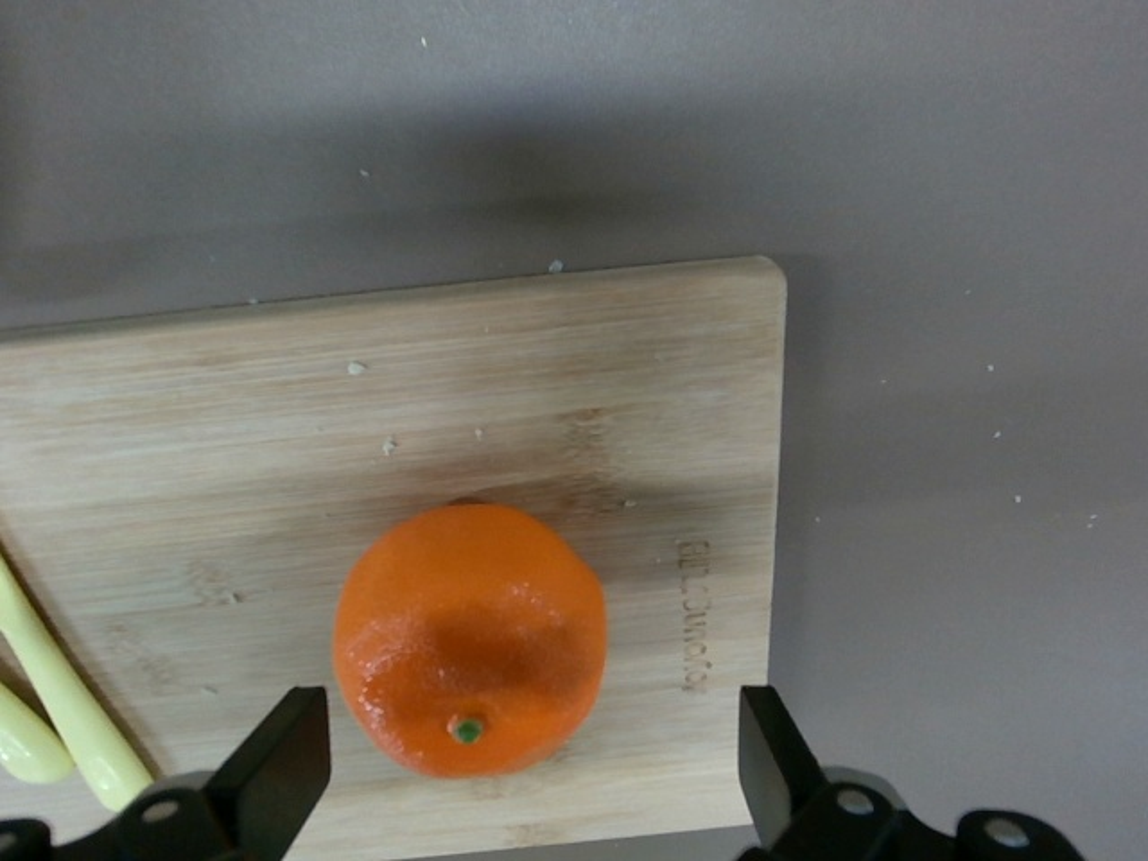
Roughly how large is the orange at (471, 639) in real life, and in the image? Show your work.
Actual span: about 7.0 cm
Edges: (331, 648), (605, 631)
Apparent span = sqrt((605 - 331)^2 + (648 - 631)^2) = 275 px
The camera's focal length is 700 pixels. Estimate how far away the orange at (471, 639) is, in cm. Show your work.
Depth = focal length * actual span / apparent span = 700 * 7.0 / 275 = 17.8 cm
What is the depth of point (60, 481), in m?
0.196
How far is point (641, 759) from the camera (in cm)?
26.7
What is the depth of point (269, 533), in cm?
20.7
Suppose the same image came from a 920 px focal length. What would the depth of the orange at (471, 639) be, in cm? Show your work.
Depth = focal length * actual span / apparent span = 920 * 7.0 / 275 = 23.4 cm
